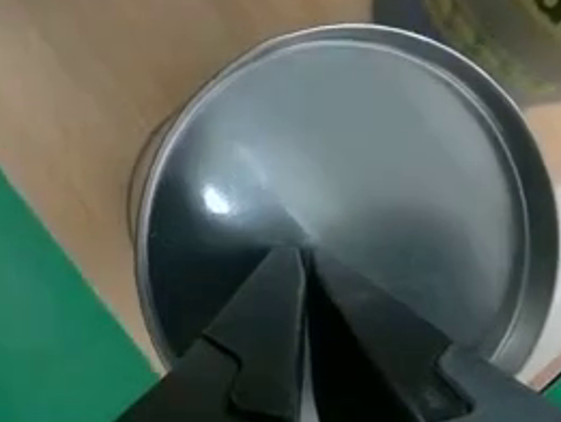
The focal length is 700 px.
**Question:** Give an estimate of the distance between the surface at <155, 11> and the surface at <516, 259>. Round it.
**Answer:** 0.12m

**Question:** Give an estimate of the distance between the surface at <426, 384> and the surface at <506, 35>. Round it.
**Answer:** 0.11m

**Question:** Give an estimate of the distance between the surface at <340, 220> and the surface at <166, 216>. Round it.
**Answer:** 0.03m

**Question:** i need the depth for the surface at <46, 388>
Round it.
**Answer:** 0.33m

**Question:** Estimate depth: the surface at <166, 216>. Round it.
**Answer:** 0.11m

**Question:** Work out how far the surface at <516, 259> is from the camera's viewpoint. Round it.
**Answer:** 0.13m

**Question:** From the camera's viewpoint, is the surface at <340, 220> closer in than the surface at <155, 11>?
**Answer:** Yes

